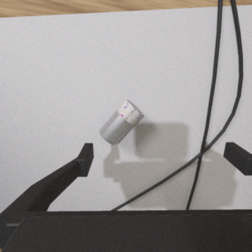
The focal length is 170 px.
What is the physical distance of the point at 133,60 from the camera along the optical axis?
19.1cm

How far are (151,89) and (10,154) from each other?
19.8cm

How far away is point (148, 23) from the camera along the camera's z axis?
0.588ft

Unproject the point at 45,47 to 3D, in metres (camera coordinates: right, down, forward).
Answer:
(-0.085, -0.083, 0.183)

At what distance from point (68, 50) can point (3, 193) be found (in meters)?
0.218

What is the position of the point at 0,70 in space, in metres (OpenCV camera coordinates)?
(-0.138, -0.060, 0.189)

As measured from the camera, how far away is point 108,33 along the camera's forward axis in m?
0.181

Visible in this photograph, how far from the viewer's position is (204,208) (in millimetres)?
273

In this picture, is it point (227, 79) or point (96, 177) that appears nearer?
point (227, 79)

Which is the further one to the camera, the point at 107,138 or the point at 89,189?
the point at 89,189

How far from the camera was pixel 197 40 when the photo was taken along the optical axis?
0.187m

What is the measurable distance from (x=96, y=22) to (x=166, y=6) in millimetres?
73

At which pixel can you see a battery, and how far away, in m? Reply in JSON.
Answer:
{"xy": [120, 122], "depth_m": 0.189}

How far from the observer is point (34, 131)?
8.46 inches

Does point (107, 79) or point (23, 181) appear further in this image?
point (23, 181)

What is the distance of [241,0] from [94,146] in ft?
0.747

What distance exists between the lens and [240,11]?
0.179 meters

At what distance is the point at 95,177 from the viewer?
0.798 ft
